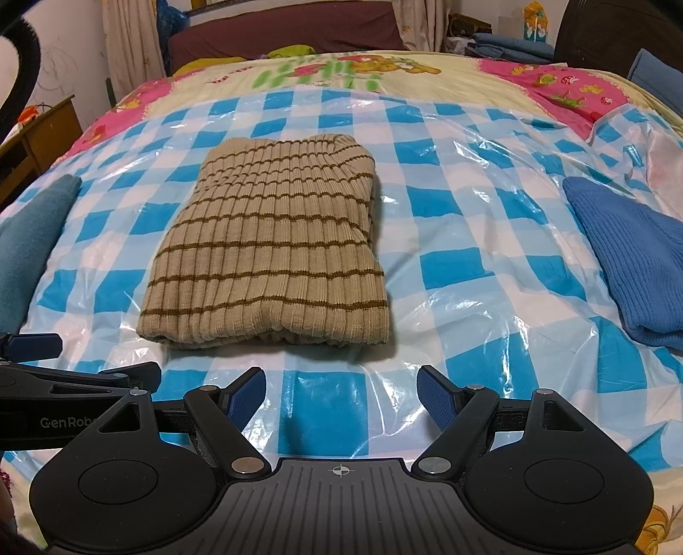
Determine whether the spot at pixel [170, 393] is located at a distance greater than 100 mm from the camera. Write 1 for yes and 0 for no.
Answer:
1
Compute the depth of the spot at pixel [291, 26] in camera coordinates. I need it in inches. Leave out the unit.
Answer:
58.1
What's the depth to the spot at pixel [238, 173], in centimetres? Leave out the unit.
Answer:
29.6
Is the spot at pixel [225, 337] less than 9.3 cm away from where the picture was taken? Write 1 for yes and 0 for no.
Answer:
0
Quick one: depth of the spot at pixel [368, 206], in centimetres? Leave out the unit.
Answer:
26.0
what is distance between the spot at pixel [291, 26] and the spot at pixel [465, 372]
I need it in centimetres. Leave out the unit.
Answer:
222.2
